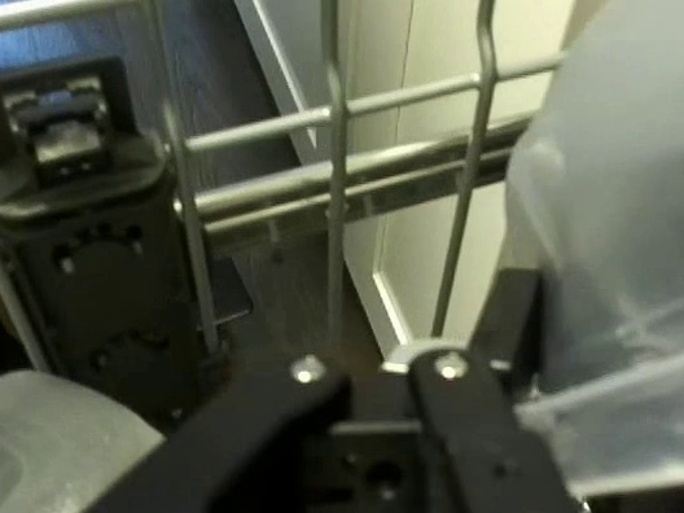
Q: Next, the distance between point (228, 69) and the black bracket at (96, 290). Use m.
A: About 0.95 metres.
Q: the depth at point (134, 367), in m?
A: About 0.28 metres.
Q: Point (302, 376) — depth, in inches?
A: About 5 inches.
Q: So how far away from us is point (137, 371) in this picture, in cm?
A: About 29 centimetres.
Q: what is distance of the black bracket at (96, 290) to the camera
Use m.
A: About 0.25 metres.
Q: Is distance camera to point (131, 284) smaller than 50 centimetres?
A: Yes.
